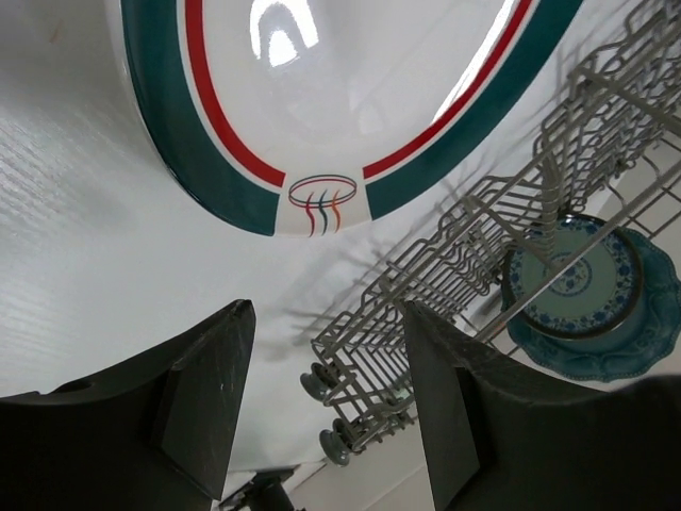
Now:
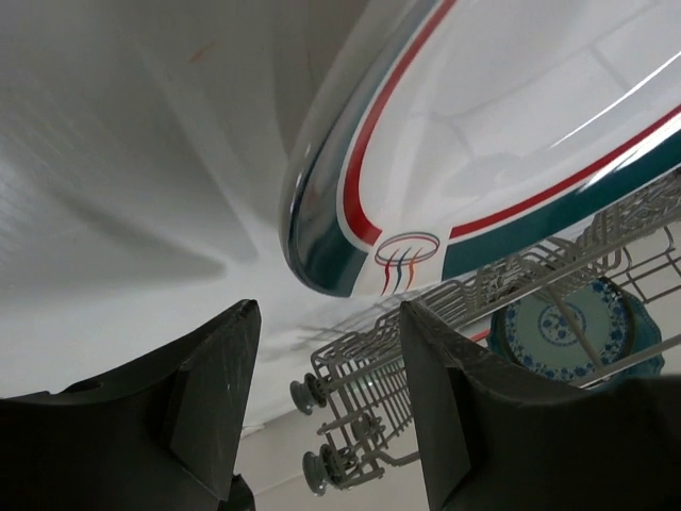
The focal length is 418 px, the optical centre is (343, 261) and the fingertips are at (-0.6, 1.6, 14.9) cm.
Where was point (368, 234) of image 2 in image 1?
[270, 175]
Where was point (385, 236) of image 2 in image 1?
[292, 179]
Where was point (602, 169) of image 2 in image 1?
[485, 82]
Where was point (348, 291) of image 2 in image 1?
[270, 228]
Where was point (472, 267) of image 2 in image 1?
[401, 202]
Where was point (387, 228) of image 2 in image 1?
[290, 170]
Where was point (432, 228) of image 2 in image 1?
[341, 170]
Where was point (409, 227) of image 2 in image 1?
[315, 170]
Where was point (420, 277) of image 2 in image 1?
[348, 217]
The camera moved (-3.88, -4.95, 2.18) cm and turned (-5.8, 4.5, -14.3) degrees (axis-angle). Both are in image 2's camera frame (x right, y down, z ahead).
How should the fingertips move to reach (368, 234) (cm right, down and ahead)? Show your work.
Same point in image 1: (270, 175)
Lens distortion: small
Corrected for the turn = (270, 175) rotated by (5.8, -4.5, 14.3) degrees = (263, 108)
Disparity in y = 108 - 234 = -126 px
Pixels from centre = 108 - 261 = -153 px
Depth = (focal length * move down - pixels from centre * move ahead) / disparity = (418 * (-4.95) - (-153) * 2.18) / (-126) = (-2069.1 - (-333.54)) / (-126) = -1735.56 / (-126) = 13.8 cm
Right of the camera = (x - centre x) * depth / focal length = (368 - 343) * 13.8 / 418 = 0.8 cm
Down from the camera = (y - centre y) * depth / focal length = (234 - 261) * 13.8 / 418 = -0.9 cm
From the fingertips = (right, down, depth) - fingertips = (0.8, -0.9, 13.8) - (-0.6, 1.6, 14.9) = (1.4, -2.5, -1.1) cm
Is that point where the fingertips would close? no
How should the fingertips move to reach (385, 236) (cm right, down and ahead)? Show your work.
Same point in image 1: (292, 179)
Lens distortion: small
Corrected for the turn = (292, 179) rotated by (5.8, -4.5, 14.3) degrees = (285, 119)
Disparity in y = 119 - 236 = -117 px
Pixels from centre = 119 - 261 = -142 px
Depth = (focal length * move down - pixels from centre * move ahead) / disparity = (418 * (-4.95) - (-142) * 2.18) / (-117) = (-2069.1 - (-309.56)) / (-117) = -1759.54 / (-117) = 15.0 cm
Right of the camera = (x - centre x) * depth / focal length = (385 - 343) * 15.0 / 418 = 1.5 cm
Down from the camera = (y - centre y) * depth / focal length = (236 - 261) * 15.0 / 418 = -0.9 cm
From the fingertips = (right, down, depth) - fingertips = (1.5, -0.9, 15.0) - (-0.6, 1.6, 14.9) = (2.1, -2.5, 0.1) cm
Is that point where the fingertips would close? no
